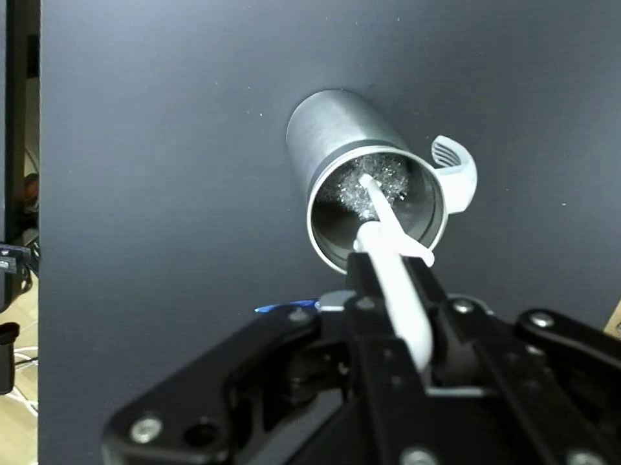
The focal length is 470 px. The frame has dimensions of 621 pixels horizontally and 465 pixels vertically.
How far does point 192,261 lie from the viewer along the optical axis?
540mm

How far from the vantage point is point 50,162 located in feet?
1.59

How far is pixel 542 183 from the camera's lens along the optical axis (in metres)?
0.53

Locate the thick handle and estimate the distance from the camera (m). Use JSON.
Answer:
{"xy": [406, 310], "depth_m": 0.135}

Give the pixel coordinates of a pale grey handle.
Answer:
(458, 188)

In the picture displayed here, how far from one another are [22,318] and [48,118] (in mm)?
1177

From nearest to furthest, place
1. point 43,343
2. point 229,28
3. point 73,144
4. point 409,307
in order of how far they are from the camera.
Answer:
point 409,307 < point 229,28 < point 73,144 < point 43,343

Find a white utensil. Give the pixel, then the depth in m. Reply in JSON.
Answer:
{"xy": [381, 248], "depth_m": 0.167}

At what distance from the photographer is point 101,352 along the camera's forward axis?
22.81 inches

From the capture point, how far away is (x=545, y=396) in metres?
0.09

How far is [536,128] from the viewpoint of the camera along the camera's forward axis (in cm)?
50.7

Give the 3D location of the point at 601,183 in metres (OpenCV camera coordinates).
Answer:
(0.325, -0.055, 0.537)

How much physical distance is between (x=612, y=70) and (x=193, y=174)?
0.44 m

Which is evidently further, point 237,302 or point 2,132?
point 237,302

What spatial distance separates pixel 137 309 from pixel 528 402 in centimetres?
53.7

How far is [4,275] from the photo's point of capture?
52.4cm

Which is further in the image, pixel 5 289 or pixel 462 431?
pixel 5 289

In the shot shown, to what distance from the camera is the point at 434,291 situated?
14.2 centimetres

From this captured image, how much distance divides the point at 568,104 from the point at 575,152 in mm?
54

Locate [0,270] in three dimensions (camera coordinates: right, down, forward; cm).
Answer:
(-34.5, 4.3, 52.2)
